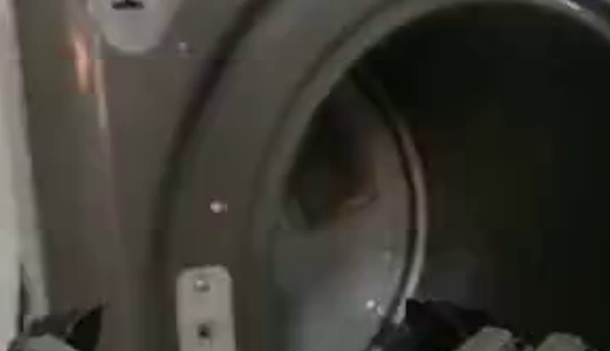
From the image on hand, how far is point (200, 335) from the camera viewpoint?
438mm

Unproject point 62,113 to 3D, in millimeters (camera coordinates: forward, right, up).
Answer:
(397, -142, 36)

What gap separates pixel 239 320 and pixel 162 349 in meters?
0.05

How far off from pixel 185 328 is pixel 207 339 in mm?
16

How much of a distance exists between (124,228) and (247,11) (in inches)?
5.94

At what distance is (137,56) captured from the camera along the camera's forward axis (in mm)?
399

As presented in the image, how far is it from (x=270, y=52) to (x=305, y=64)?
0.087ft

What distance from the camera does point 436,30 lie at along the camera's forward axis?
0.54 m

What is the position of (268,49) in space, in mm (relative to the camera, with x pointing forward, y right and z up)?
(440, -24, 79)

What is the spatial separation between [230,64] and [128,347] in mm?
181

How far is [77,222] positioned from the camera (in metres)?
0.40

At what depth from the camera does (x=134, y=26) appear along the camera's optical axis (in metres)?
0.40

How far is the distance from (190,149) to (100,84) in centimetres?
6.6

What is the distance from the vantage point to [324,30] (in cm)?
45.8

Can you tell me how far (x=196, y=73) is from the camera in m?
0.41

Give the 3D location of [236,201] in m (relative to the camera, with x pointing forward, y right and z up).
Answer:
(0.444, -0.044, -0.016)

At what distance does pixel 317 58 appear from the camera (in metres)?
0.46

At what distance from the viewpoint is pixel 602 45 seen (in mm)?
582
